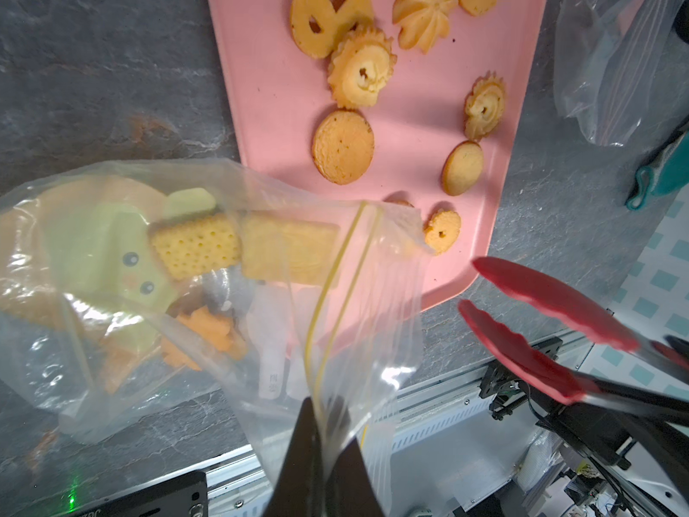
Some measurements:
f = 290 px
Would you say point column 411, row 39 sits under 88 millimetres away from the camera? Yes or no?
no
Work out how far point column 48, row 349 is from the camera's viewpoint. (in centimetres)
approximately 14.7 centimetres
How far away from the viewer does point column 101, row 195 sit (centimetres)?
approximately 13.0 centimetres
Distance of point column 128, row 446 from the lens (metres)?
approximately 0.203 metres
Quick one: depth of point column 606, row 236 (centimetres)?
approximately 47.8 centimetres
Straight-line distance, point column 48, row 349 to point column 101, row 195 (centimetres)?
approximately 9.0 centimetres
